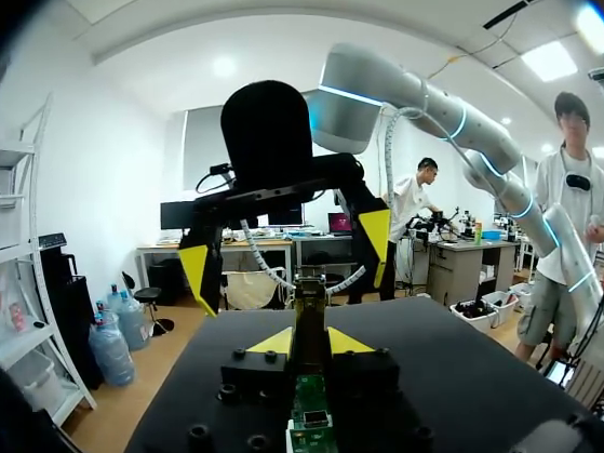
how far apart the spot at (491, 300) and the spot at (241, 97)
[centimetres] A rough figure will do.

approx 247 centimetres

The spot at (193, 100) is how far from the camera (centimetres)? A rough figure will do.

Approximately 247 centimetres.

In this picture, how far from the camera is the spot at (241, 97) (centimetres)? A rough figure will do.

Roughly 14 centimetres from the viewpoint.

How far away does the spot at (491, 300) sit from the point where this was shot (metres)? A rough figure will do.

1.55 metres or so.

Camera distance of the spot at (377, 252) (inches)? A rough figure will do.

It's roughly 4 inches from the lens.

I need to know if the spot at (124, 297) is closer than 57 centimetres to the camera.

No

